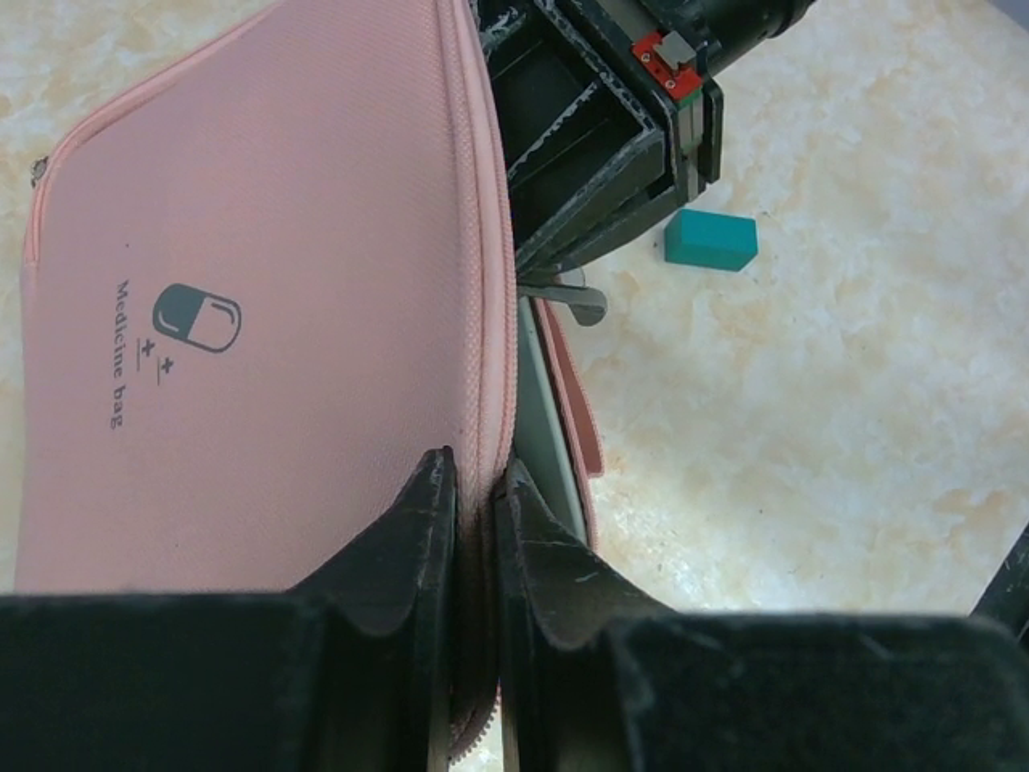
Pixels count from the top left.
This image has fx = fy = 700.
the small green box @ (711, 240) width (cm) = 3.3
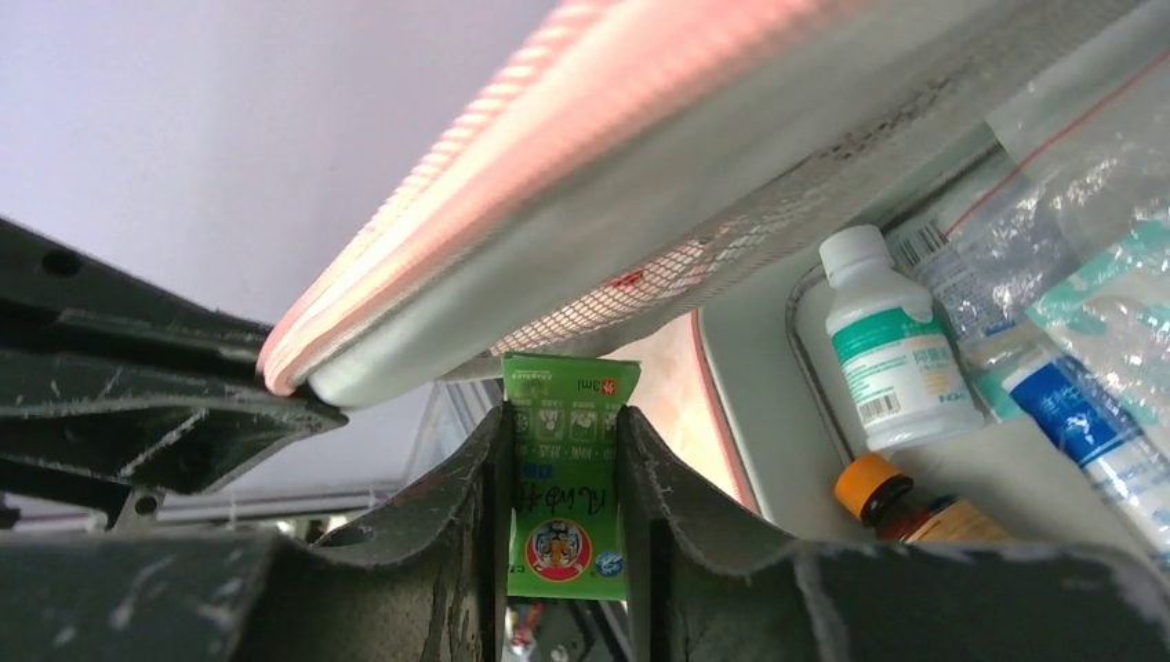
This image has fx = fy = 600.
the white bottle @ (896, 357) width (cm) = 4.5
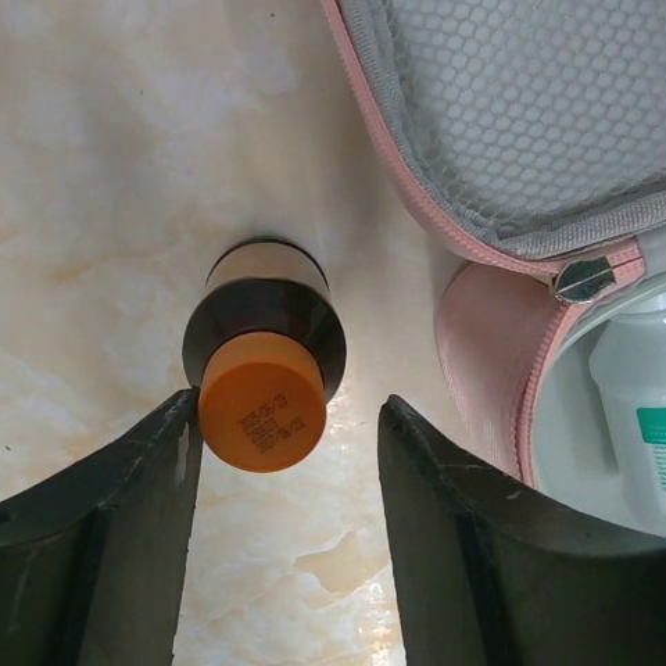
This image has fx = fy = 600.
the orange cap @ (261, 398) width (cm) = 2.7
